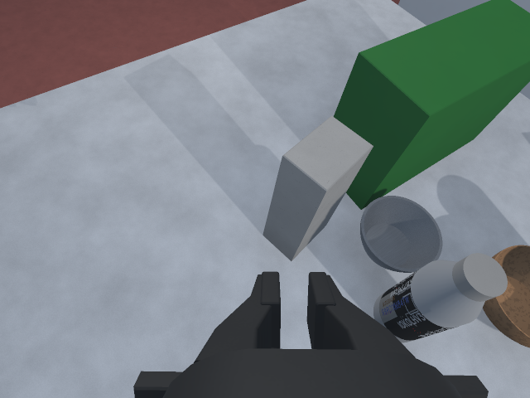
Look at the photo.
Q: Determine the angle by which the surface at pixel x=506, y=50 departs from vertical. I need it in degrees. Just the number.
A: 90
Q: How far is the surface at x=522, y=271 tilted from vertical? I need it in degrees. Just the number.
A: 38
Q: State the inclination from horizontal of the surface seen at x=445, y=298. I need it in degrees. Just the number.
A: 66
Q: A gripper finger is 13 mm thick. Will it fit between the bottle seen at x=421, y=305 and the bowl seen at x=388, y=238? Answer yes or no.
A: no
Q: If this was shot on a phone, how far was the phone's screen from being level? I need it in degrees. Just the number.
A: 31
